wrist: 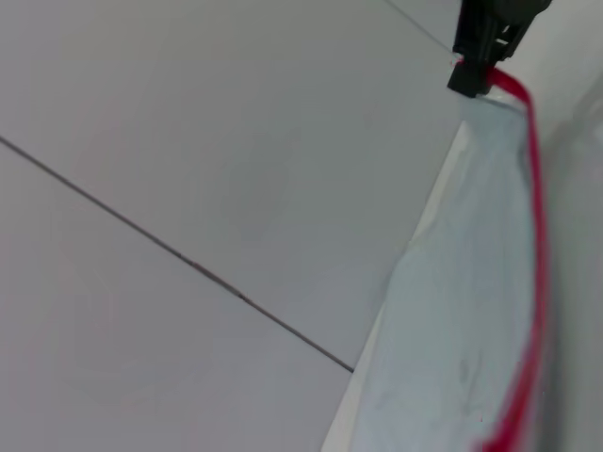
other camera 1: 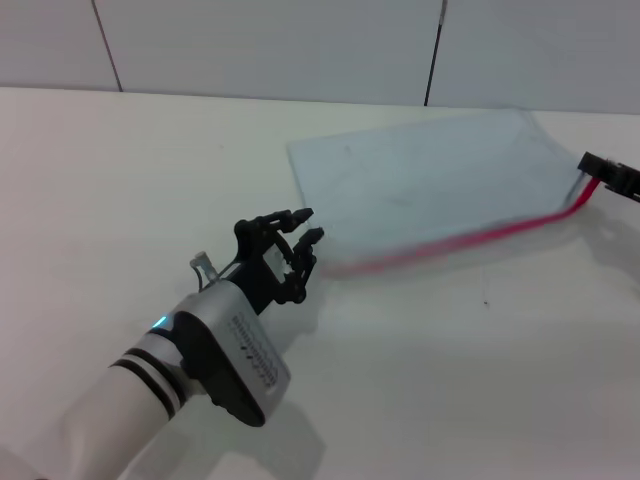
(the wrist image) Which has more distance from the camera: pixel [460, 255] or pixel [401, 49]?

pixel [401, 49]

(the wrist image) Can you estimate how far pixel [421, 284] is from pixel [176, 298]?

204 millimeters

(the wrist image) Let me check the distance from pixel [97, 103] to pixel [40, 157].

64 millimeters

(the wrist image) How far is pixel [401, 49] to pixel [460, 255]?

264 millimeters

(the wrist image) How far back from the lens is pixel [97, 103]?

456 millimeters

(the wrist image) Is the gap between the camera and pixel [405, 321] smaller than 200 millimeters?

no

